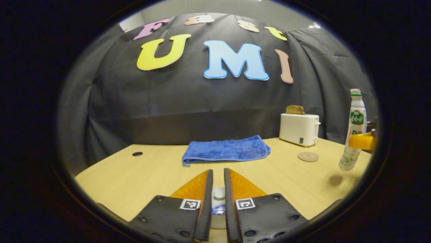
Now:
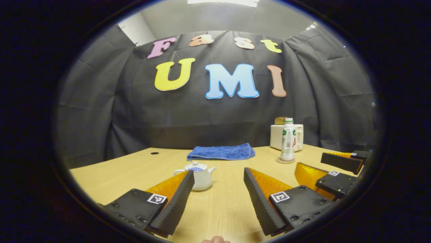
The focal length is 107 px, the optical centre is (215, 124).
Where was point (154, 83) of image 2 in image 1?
[136, 62]
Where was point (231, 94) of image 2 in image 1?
[236, 74]
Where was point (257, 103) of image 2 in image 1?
[266, 87]
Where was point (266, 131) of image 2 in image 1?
[274, 120]
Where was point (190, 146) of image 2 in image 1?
[183, 141]
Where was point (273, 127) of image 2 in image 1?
[284, 116]
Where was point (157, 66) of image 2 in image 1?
[143, 45]
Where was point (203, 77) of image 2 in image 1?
[201, 53]
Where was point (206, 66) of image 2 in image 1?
[204, 42]
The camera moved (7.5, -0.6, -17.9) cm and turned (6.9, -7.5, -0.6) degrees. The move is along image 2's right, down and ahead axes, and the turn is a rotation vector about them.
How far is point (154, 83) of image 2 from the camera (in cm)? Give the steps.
Match in image 1: (136, 62)
Lens distortion: too large to triangulate
Depth ≈ 71.2 cm
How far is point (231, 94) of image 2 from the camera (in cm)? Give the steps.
Match in image 1: (236, 74)
Lens distortion: too large to triangulate
Depth ≈ 71.1 cm
